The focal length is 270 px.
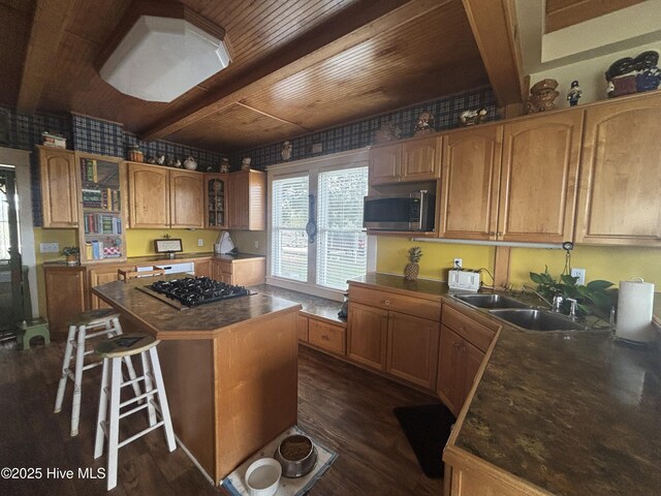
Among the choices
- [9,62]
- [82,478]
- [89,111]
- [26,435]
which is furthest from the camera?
[89,111]

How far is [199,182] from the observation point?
14.7 feet

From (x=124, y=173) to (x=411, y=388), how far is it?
438 cm

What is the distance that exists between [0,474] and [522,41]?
4.15 metres

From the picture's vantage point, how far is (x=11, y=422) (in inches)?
75.4

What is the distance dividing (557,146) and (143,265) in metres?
4.52

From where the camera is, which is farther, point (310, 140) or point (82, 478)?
point (310, 140)

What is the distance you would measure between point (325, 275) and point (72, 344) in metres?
2.47

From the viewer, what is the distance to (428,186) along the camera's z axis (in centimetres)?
266

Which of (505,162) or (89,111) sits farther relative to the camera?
(89,111)

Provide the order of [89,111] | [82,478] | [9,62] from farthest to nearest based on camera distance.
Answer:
[89,111] > [9,62] > [82,478]

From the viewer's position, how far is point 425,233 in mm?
2414

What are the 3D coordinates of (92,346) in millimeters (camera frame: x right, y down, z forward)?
(-2660, 1102, 3037)

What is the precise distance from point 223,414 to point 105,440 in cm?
99

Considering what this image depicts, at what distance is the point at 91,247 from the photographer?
3.45 meters

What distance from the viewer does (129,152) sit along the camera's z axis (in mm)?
3883

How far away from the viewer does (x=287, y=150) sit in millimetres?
3877

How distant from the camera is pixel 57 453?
1.68 meters

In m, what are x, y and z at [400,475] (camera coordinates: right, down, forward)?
(0.41, 1.33, 1.59)

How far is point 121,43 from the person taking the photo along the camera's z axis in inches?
71.5

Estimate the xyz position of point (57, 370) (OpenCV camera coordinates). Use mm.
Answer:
(-2593, 1162, 2580)

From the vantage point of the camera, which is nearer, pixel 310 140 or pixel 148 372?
pixel 148 372

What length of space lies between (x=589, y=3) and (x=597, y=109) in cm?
65
